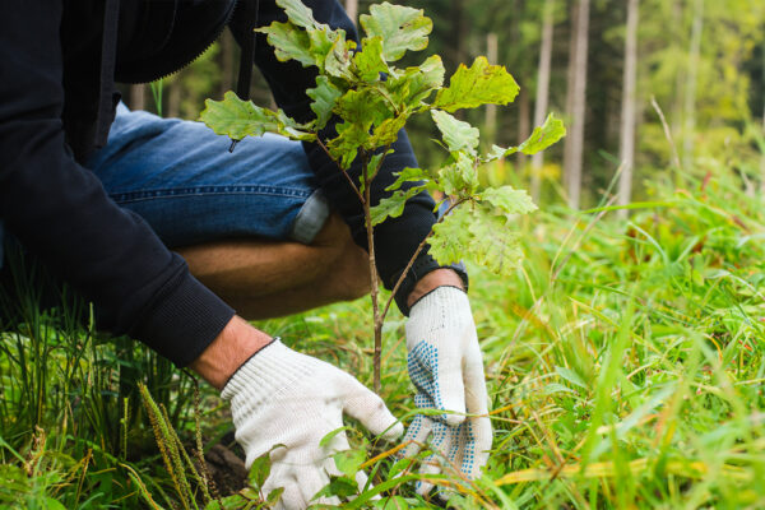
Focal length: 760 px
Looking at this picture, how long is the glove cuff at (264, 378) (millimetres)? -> About 85 millimetres
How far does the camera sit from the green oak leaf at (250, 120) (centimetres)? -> About 69.9 centimetres
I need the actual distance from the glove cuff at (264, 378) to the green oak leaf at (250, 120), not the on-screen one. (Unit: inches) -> About 10.1 inches
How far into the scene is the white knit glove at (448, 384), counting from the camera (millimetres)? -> About 830 millimetres
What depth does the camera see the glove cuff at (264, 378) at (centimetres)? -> About 76.2 centimetres
